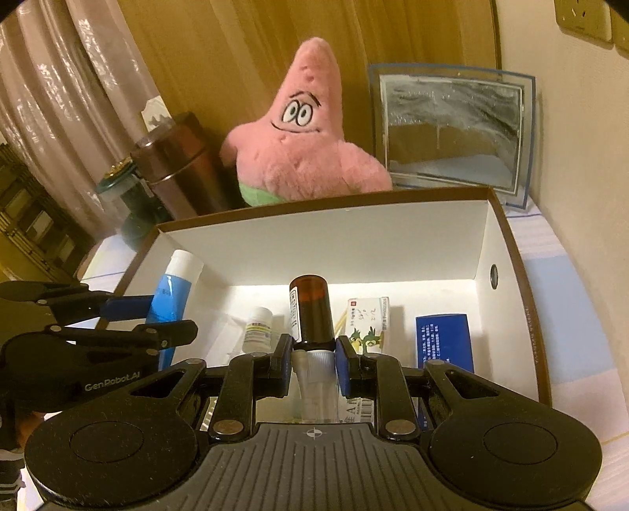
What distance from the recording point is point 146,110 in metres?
0.88

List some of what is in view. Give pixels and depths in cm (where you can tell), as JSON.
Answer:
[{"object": "box", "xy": [314, 235], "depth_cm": 27.3}, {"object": "brown glass bottle", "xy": [310, 310]}, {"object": "blue packet", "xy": [444, 340], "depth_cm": 18.7}, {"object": "small white bottle", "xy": [258, 328], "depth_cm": 28.6}, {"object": "pink star plush", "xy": [302, 157], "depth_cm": 31.1}, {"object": "green cartoon", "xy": [367, 326], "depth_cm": 25.5}]

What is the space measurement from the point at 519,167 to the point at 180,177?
17.36 inches

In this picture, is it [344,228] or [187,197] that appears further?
[187,197]

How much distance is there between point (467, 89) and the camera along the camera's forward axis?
0.27 meters

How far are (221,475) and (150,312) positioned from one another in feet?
0.66

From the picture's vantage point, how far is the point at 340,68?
1.071 ft

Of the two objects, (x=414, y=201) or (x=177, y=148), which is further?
(x=177, y=148)

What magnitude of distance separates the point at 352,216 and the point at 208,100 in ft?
0.99

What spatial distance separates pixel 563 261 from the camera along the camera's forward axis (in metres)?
0.25

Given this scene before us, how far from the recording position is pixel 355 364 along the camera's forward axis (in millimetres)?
102

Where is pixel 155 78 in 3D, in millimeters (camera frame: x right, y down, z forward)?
(-237, -291, 322)

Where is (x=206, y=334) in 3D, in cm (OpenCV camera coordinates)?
(-12.7, 7.4, 33.0)

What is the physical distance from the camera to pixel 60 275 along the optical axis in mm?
1528

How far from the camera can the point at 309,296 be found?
0.500 ft

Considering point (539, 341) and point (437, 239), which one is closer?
point (539, 341)

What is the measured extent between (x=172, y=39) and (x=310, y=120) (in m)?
0.25

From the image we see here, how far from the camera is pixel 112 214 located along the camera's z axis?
16.02 inches
